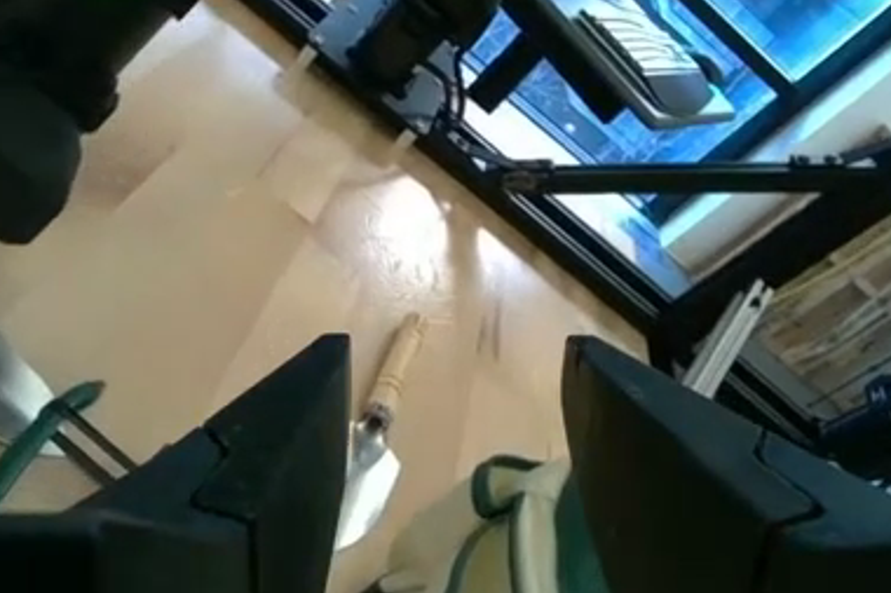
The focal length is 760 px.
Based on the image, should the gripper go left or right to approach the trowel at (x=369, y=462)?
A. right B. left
B.
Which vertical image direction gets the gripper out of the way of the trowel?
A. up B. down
A.
